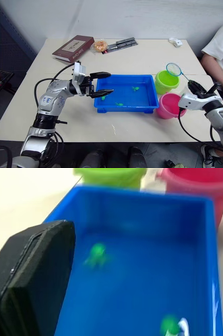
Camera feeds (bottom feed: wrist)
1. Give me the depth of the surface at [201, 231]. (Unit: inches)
11.5 in
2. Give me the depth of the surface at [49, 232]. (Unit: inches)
3.0 in
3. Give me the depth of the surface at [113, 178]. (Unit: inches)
14.1 in
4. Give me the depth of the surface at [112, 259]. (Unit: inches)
12.9 in
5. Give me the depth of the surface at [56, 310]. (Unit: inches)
3.1 in
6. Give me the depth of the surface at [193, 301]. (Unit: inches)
10.1 in
